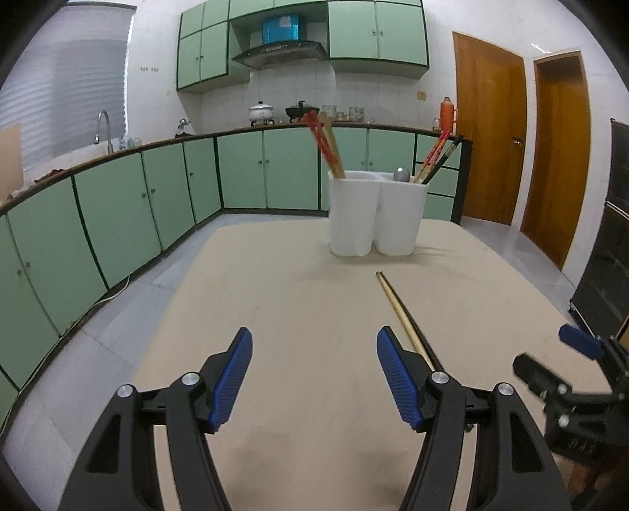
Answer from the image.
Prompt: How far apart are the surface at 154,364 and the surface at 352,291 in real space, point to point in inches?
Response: 9.7

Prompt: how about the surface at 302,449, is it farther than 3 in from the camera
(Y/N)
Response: Y.

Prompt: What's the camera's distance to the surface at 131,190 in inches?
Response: 41.7

